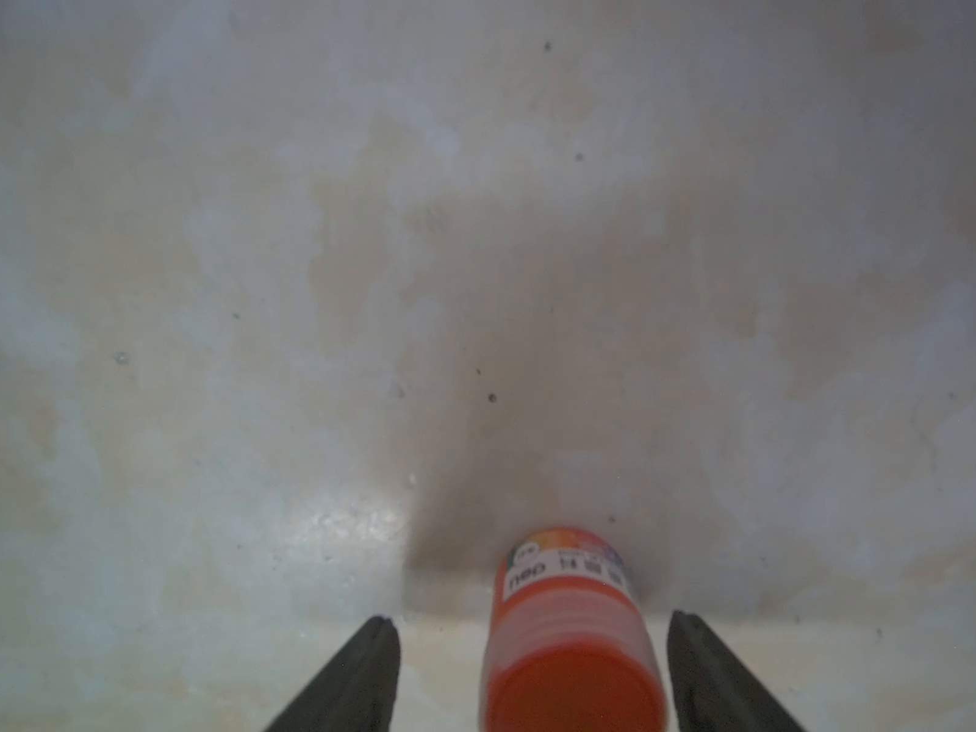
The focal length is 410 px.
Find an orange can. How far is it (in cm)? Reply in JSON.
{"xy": [570, 664], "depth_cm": 7.2}
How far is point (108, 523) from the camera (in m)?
0.101
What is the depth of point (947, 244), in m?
0.085
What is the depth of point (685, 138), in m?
0.081
